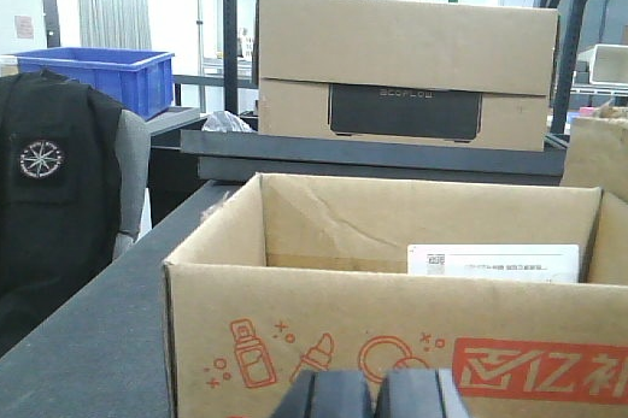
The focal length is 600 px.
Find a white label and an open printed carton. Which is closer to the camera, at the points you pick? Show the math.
White label: at (492, 263), depth ≈ 34.3 cm
Open printed carton: at (474, 327), depth ≈ 20.6 cm
Depths: 20.6 < 34.3
Answer: open printed carton
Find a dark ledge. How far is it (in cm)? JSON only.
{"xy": [377, 163], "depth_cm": 92.1}
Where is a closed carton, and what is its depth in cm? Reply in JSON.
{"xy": [408, 49], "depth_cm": 91.1}
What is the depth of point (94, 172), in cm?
100.3
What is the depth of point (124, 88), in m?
1.31
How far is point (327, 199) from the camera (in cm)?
34.1
